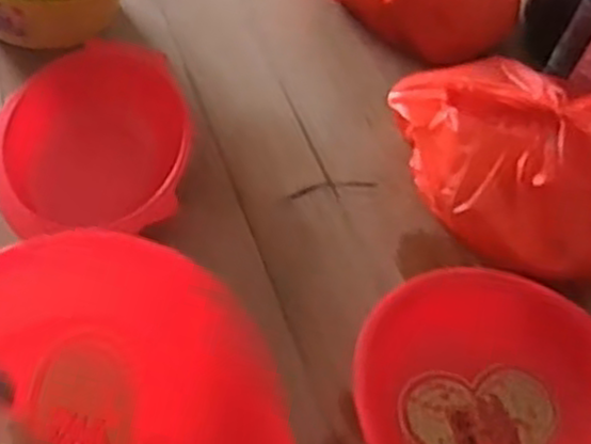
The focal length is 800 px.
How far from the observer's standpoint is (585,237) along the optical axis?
60.6cm

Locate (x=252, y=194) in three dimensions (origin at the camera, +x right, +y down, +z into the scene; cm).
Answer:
(-3.6, -2.3, 64.2)

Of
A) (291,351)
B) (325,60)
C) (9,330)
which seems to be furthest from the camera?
(325,60)

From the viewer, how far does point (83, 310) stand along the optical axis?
1.234 ft

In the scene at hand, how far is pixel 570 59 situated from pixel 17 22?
47.9 cm

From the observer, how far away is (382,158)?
0.686m

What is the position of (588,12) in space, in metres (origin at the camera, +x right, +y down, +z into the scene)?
(0.242, -0.177, 0.689)

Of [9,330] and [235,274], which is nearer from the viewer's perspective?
[9,330]

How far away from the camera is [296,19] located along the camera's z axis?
77.2cm

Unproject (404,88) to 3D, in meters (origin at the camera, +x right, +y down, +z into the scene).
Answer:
(0.092, -0.116, 0.692)

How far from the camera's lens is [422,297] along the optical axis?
1.844 ft

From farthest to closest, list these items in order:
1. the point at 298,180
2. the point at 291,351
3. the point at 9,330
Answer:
the point at 298,180
the point at 291,351
the point at 9,330

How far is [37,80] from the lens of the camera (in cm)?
61.5

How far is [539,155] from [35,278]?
39.5 centimetres

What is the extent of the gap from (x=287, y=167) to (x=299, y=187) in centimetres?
2.3

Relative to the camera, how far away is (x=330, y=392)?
0.545m

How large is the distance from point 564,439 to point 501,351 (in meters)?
0.065

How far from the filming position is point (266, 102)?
70.0 centimetres

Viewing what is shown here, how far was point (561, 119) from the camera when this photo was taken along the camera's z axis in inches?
24.37

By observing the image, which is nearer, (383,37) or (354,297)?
(354,297)

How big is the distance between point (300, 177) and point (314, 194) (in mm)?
20

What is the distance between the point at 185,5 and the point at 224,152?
189 millimetres
